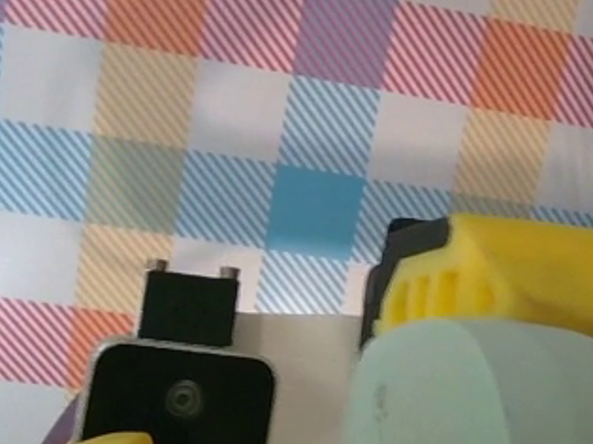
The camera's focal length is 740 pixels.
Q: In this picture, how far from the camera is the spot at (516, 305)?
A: 102 mm
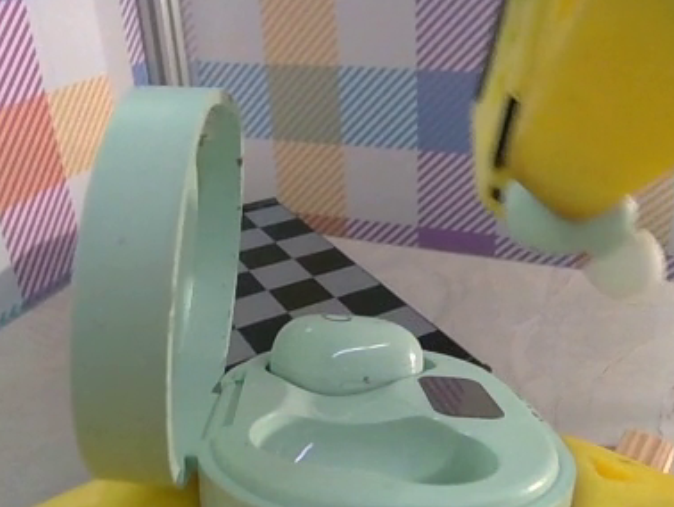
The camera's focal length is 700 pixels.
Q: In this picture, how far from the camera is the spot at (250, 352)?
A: 482 mm
